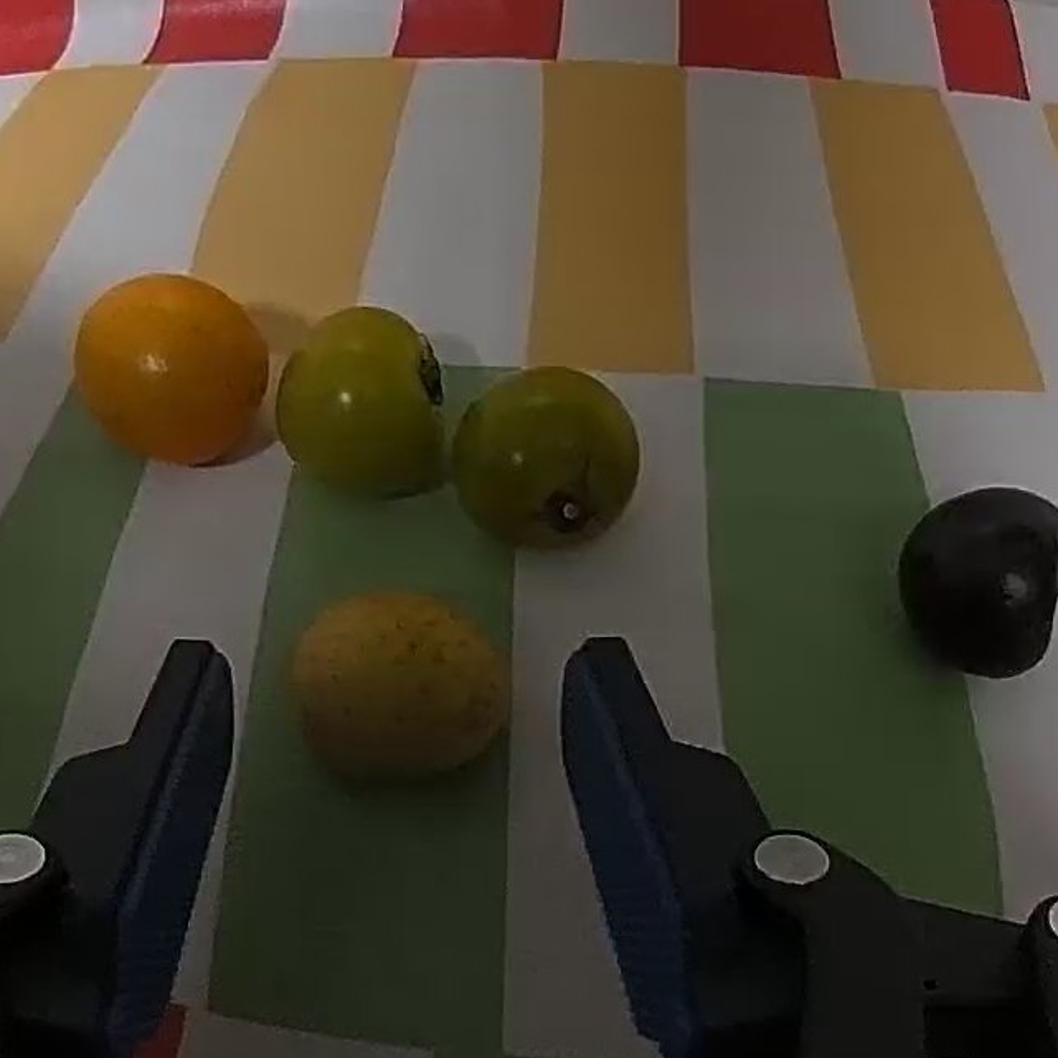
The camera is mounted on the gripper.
Question: In standard pixel coordinates, does the yellow fruit at (400, 687) have a smaller x-coordinate than the dark plum at (986, 578)?
Options: yes | no
Answer: yes

Question: To push the yellow fruit at (400, 687) away from the dark plum at (986, 578), which side of the yellow fruit at (400, 687) does my hand go on, left or right, from the camera's view?
Options: right | left
Answer: right

Question: Which way, left or right, is the correct direction to pan the camera to centre the striped cloth at (877, 248)?
Options: left | right
Answer: right

